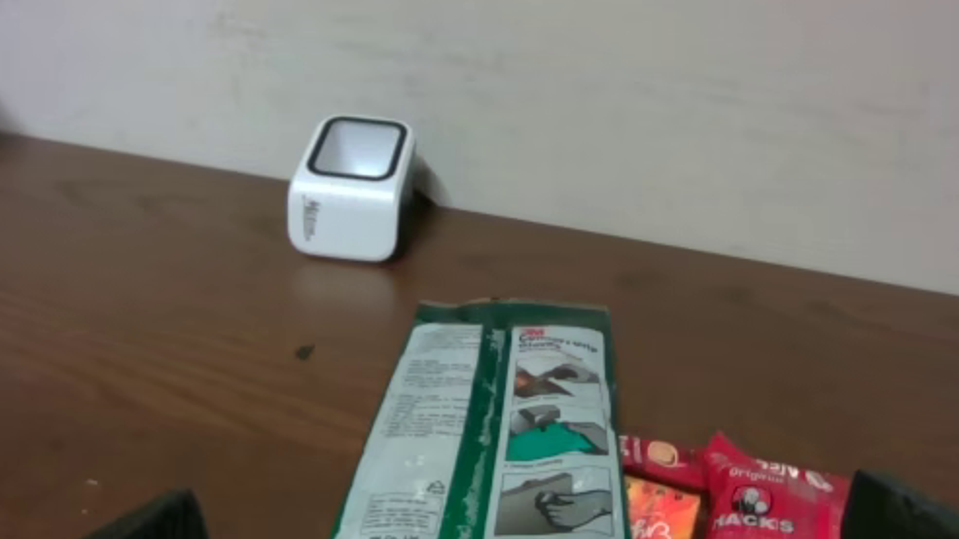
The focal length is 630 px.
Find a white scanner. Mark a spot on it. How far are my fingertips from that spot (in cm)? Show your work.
Where the fingertips would meet: pixel (510, 536), depth ≈ 9.5 cm
White scanner: pixel (351, 183), depth ≈ 49.7 cm
Forward = object depth - fingertip depth = 49.7 - 9.5 = 40.2 cm
Right of the fingertips ≈ -12.6 cm
Down from the fingertips ≈ -13.0 cm
Distance = sqrt(forward^2 + right^2 + down^2) = sqrt(40.2^2 + (-12.6)^2 + (-13.0)^2) = 44.1 cm
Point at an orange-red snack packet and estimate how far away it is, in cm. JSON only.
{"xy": [662, 504], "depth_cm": 28.7}
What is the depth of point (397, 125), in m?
0.555
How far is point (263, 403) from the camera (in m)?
0.361
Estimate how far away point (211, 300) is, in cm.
44.7
